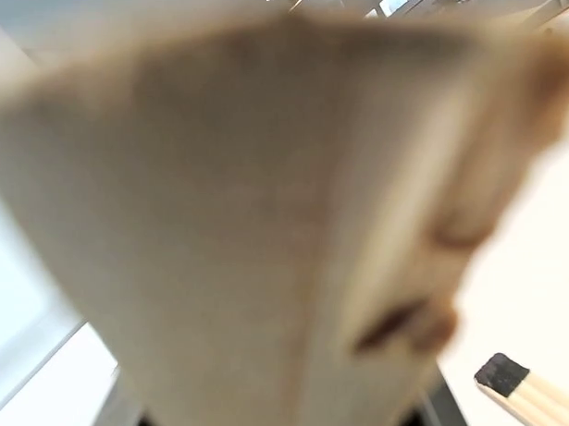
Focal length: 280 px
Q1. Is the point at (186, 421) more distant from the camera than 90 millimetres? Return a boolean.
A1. false

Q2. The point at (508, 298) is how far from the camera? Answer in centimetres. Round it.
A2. 20 centimetres

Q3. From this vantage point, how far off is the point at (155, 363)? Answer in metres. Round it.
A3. 0.06 metres

